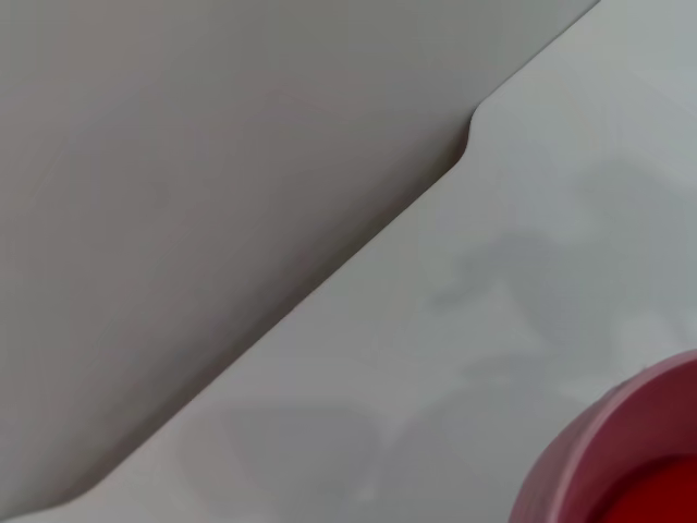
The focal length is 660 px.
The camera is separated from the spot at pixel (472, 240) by 41 centimetres.
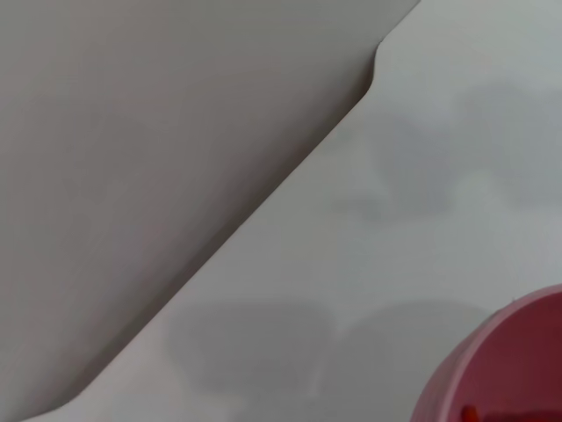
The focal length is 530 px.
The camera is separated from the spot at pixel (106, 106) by 27 centimetres.
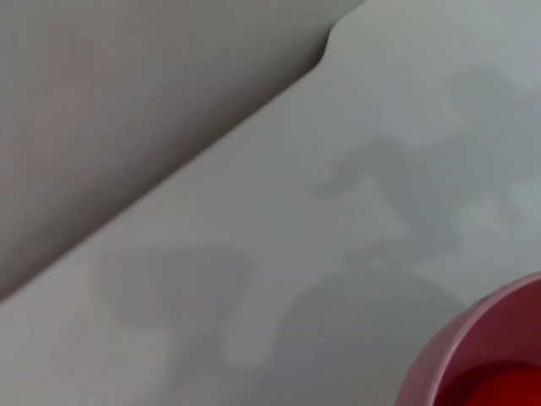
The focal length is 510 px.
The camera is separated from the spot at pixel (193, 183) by 39 centimetres.
